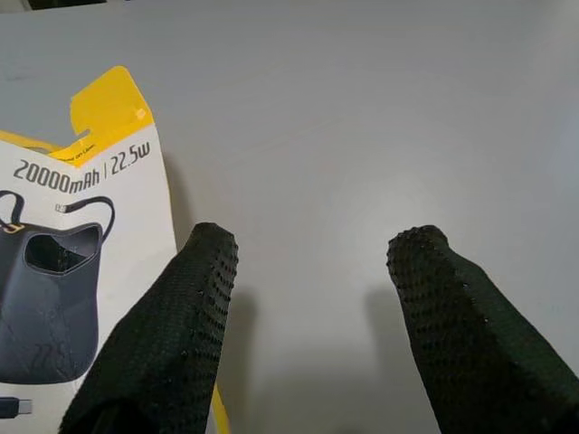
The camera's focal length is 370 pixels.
viewer distance to point 41,298 ... 0.121 metres.
viewer distance to point 478,364 ... 0.063 metres.
viewer distance to point 394,270 ... 0.108 metres.
viewer distance to point 400,210 ... 0.165 metres.
viewer distance to point 58,158 ... 0.157 metres.
viewer distance to point 176,328 ... 0.062 metres.
